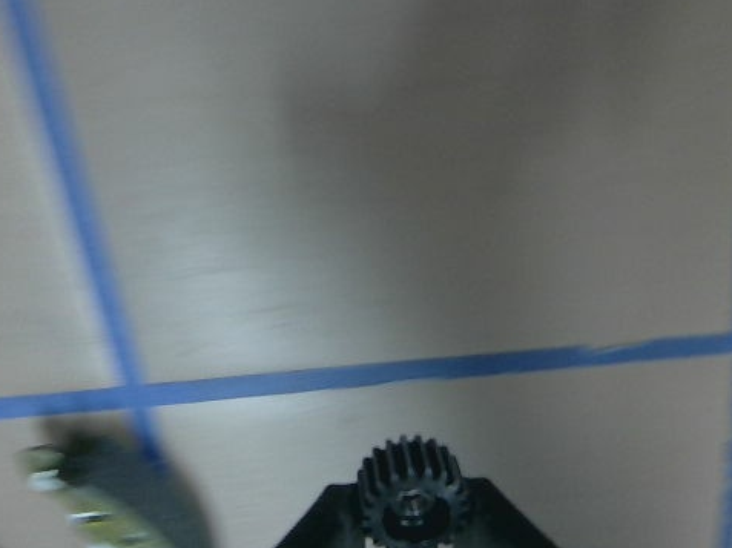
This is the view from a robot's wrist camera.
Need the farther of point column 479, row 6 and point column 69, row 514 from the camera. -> point column 69, row 514
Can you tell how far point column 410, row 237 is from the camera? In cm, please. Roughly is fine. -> 26 cm
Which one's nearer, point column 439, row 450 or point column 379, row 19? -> point column 439, row 450
